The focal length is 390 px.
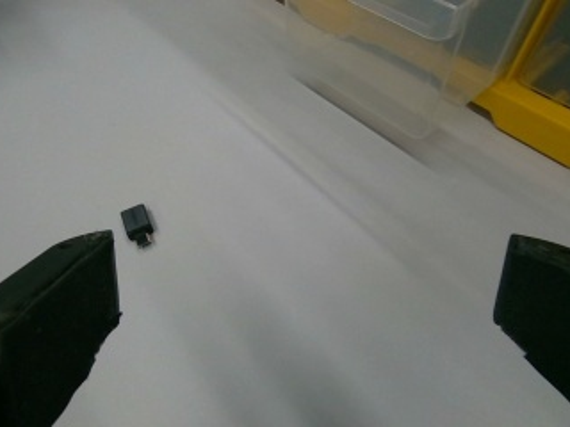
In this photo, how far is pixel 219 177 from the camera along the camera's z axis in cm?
24.1

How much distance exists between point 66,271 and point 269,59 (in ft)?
0.908

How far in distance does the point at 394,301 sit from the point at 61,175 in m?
0.219

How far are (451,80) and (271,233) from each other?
120 mm

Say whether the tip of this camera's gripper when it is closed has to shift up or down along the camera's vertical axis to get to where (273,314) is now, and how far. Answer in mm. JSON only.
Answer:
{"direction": "down", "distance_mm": 43}

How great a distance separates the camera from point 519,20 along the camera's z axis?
0.685 feet

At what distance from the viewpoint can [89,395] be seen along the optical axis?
0.559 feet

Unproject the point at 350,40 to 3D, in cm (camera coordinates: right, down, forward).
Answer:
(3.5, -9.5, 21.4)

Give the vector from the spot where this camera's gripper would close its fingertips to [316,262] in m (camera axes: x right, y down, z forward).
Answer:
(0.013, 0.019, 0.093)

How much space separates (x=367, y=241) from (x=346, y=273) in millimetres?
23

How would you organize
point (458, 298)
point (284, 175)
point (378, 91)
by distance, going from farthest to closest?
point (284, 175)
point (378, 91)
point (458, 298)

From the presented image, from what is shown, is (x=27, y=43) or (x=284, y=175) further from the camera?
(x=27, y=43)

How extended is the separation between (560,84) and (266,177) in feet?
0.594

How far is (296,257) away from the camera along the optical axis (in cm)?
20.7

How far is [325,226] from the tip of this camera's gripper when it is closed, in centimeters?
10.7

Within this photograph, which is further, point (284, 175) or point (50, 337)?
point (284, 175)

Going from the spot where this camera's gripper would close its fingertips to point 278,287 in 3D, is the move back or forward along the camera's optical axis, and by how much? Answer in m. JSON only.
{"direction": "forward", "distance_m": 0.085}

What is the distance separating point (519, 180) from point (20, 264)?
29.2 cm

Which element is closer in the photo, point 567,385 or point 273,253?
point 567,385

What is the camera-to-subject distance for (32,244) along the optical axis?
8.54 inches

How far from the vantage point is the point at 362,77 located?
0.729 ft

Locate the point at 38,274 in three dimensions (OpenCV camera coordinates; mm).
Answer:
(-44, 11, 67)

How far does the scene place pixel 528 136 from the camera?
246 mm

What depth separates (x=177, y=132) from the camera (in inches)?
10.45

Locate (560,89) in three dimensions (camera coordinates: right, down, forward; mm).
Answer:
(162, -73, 235)

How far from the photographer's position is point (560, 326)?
0.078 metres

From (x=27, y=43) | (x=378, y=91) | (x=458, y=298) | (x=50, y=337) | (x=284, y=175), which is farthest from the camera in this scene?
(x=27, y=43)
